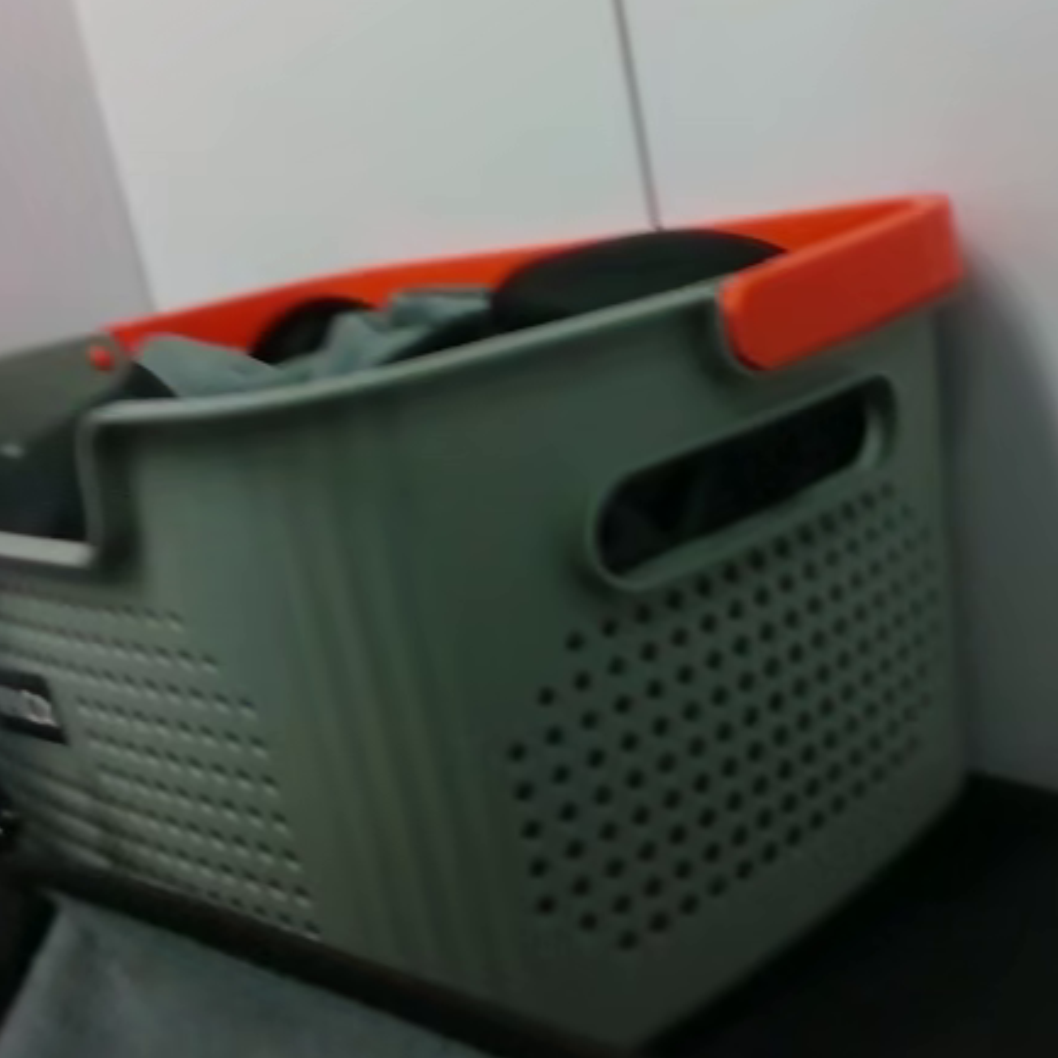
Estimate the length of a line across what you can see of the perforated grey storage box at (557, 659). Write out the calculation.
True size ≈ 28.6 cm
Opposite edges: (3, 780), (946, 575)
Size in pixels = √((946 - 3)² + (780 - 575)²) = 965 px
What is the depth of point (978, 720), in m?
0.477
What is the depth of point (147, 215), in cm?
85.1
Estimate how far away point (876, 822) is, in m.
0.427
